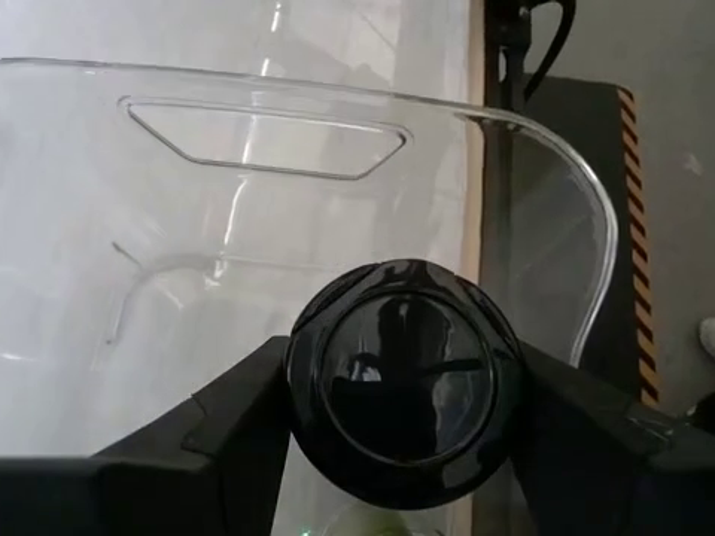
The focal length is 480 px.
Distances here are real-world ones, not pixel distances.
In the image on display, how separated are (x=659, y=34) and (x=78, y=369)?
5.674 feet

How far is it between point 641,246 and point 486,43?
111.8 centimetres

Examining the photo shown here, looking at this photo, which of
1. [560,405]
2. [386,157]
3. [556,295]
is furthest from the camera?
[386,157]

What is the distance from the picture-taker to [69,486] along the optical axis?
1.35 inches

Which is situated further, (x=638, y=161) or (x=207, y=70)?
(x=638, y=161)

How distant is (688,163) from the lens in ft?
4.20

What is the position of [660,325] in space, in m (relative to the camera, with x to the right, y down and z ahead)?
(0.706, 0.134, 1.124)

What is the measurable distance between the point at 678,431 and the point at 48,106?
0.28 meters

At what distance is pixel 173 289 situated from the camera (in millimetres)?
209

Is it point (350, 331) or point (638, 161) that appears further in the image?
point (638, 161)

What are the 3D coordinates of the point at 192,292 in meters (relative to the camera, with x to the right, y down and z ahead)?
(-0.072, 0.011, 0.209)

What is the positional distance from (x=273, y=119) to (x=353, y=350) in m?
0.18

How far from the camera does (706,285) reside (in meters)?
1.17

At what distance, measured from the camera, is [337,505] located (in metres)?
0.19

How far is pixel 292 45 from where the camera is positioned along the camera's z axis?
25.0cm

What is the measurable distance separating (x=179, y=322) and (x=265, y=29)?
0.16m

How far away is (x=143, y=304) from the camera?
206 mm

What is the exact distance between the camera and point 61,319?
0.665 ft

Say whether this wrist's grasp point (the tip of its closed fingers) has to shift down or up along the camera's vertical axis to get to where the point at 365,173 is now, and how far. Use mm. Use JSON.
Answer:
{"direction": "up", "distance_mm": 65}

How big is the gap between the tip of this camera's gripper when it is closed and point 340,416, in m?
0.03

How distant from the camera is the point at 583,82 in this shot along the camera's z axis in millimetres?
1344

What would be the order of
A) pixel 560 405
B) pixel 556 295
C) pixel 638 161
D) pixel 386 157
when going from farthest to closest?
pixel 638 161 → pixel 386 157 → pixel 556 295 → pixel 560 405

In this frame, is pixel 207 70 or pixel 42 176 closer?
pixel 42 176

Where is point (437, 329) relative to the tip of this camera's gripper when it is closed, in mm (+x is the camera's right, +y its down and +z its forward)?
(6, -9, -23)

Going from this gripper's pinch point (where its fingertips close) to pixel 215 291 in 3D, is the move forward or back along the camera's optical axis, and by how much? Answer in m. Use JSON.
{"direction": "forward", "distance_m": 0.100}

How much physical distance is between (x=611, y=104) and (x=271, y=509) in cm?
150.3

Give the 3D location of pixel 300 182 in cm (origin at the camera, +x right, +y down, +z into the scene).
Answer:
(-2.7, -4.0, 22.7)
